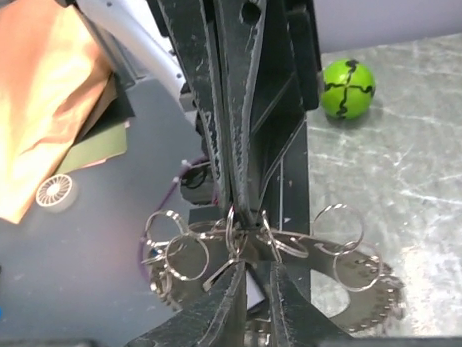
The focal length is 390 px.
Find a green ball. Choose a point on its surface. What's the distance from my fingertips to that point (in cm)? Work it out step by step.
Where the fingertips would meet: at (256, 270), depth ~ 14.9 cm
Green ball: at (350, 88), depth ~ 52.7 cm
Forward = object depth - fingertip depth = 52.7 - 14.9 = 37.8 cm
Right of the fingertips ~ 11.3 cm
Down from the fingertips ~ -19.8 cm
Distance = sqrt(forward**2 + right**2 + down**2) = sqrt(37.8**2 + 11.3**2 + (-19.8)**2) = 44.1 cm
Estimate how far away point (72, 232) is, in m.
0.578
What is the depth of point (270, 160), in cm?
18.2
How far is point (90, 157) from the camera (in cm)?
65.4
